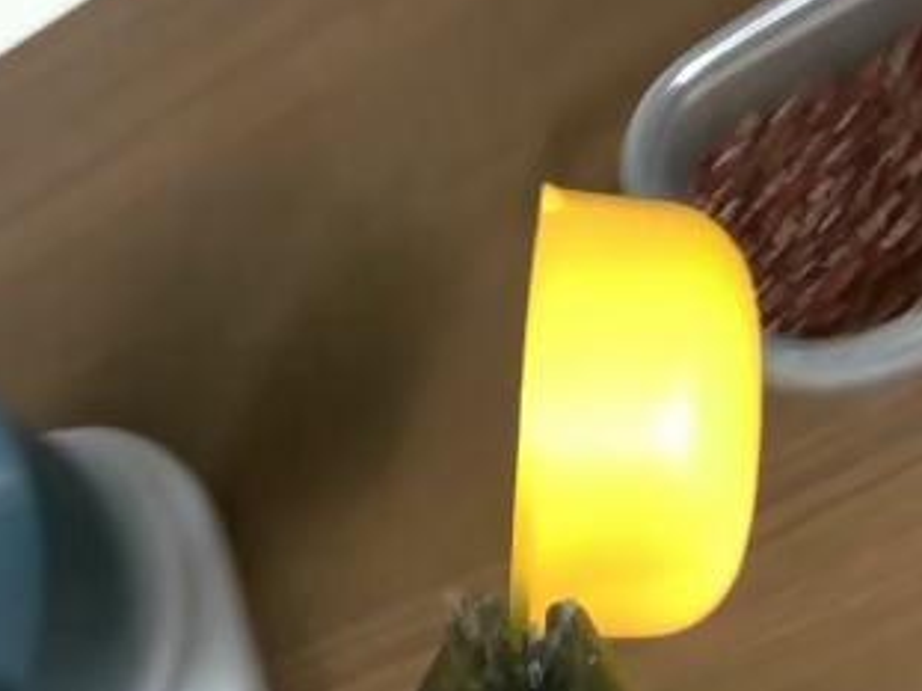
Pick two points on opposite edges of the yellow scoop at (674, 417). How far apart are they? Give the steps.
Physical size ≈ 2.8 cm
Edges: (524, 408), (757, 423)
Size in pixels = sqrt((757 - 524)^2 + (423 - 408)^2) = 233 px
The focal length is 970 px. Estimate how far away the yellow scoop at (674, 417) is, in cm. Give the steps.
Distance = focal length * physical size / size in pixels = 970 * 2.8 / 233 = 11.7 cm
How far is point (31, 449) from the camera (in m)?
0.300
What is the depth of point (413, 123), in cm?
42.6
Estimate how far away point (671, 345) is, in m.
0.112
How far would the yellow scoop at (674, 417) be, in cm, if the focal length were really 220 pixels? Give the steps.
Distance = focal length * physical size / size in pixels = 220 * 2.8 / 233 = 2.6 cm
